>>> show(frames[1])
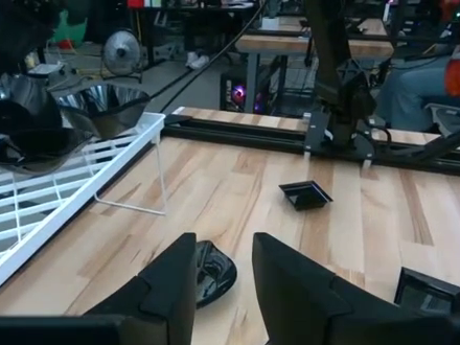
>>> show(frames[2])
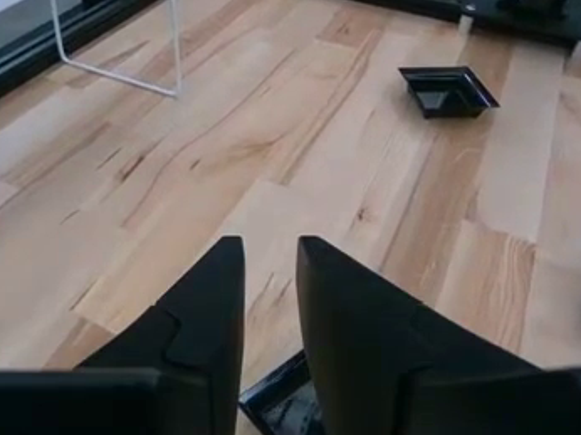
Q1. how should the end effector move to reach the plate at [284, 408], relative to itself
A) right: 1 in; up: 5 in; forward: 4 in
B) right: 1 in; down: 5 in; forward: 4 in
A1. B) right: 1 in; down: 5 in; forward: 4 in

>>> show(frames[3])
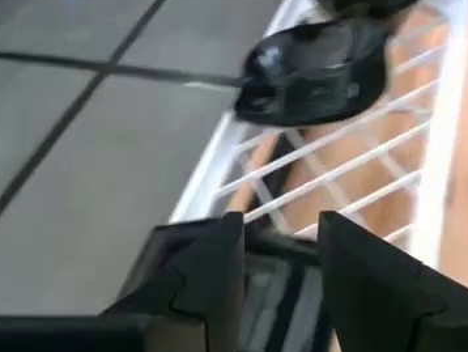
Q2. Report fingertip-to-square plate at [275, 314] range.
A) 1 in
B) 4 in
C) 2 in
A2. B) 4 in

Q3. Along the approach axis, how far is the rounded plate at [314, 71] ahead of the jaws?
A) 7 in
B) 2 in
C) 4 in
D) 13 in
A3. A) 7 in

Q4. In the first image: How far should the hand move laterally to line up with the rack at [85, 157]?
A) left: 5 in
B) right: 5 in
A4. A) left: 5 in

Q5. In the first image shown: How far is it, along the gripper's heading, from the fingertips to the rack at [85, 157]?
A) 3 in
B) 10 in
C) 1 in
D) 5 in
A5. B) 10 in

